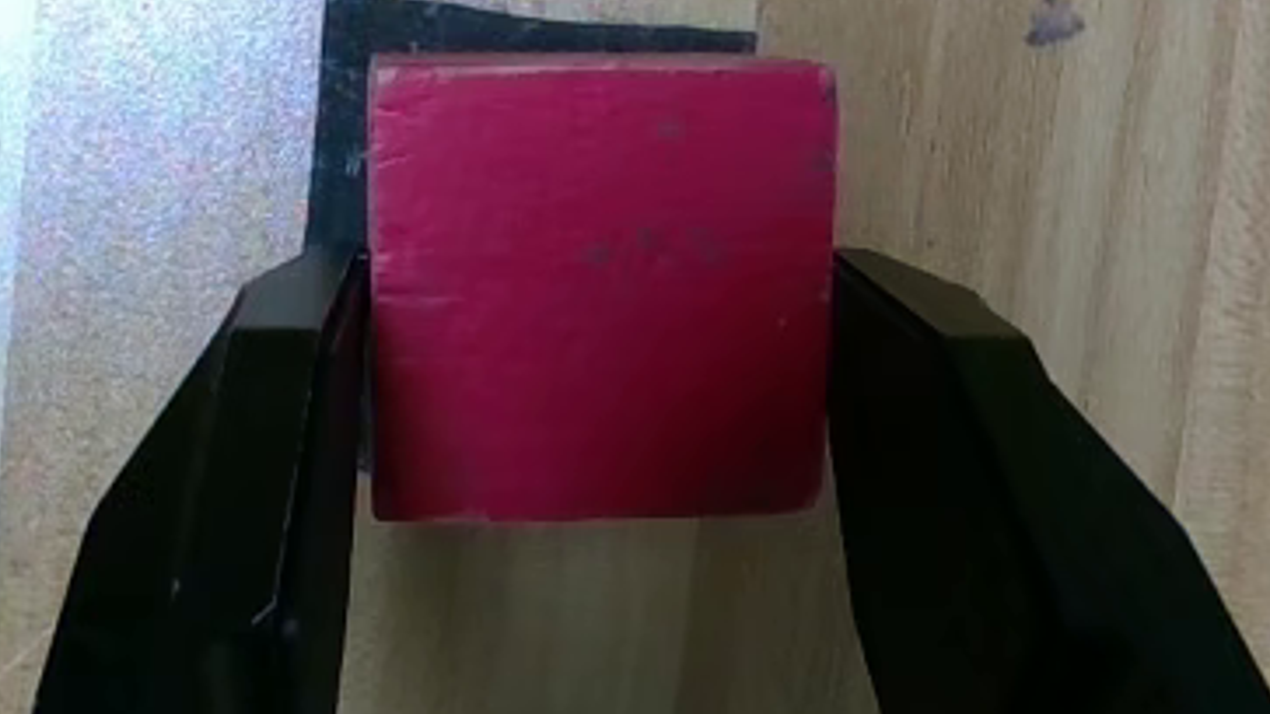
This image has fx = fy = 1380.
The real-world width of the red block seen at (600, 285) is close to 38 mm.
